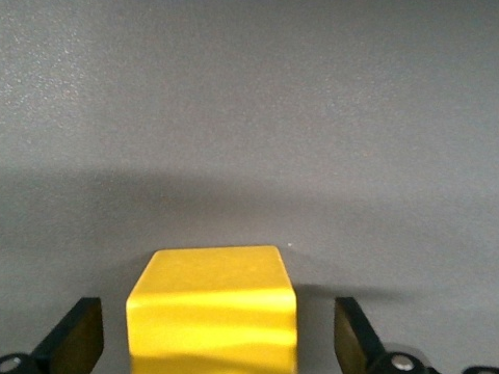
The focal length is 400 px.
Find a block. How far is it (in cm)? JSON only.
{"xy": [211, 311], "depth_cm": 10.9}
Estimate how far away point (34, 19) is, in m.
0.153
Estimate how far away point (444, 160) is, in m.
0.161
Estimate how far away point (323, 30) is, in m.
0.156
